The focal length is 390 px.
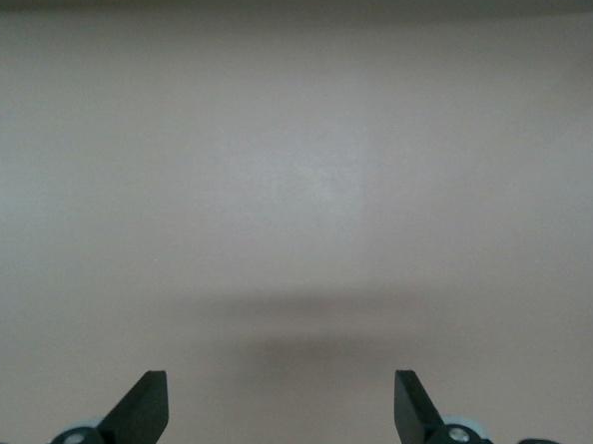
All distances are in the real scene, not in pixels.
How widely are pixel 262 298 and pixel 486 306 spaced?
272 mm

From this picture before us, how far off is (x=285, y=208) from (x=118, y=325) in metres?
0.257

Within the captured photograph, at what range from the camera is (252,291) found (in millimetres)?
474

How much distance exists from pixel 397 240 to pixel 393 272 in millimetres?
39

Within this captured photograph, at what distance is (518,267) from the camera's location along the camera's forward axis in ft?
1.482

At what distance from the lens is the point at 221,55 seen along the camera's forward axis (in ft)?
1.543

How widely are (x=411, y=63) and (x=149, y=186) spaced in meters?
0.347

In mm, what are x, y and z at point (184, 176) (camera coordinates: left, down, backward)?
(136, -55, -474)

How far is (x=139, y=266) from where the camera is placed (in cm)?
48.1

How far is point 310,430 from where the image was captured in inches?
18.78

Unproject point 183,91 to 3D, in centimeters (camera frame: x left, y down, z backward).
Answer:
(13.6, -15.8, -47.3)

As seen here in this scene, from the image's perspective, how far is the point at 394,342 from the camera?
46.6 cm

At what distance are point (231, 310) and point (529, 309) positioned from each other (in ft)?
1.188

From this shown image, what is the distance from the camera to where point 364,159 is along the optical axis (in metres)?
0.459

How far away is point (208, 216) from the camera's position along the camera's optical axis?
0.473 metres

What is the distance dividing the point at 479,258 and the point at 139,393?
424mm

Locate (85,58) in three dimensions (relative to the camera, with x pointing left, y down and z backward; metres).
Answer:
(0.257, -0.199, -0.480)

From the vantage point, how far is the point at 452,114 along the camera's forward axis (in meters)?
0.451
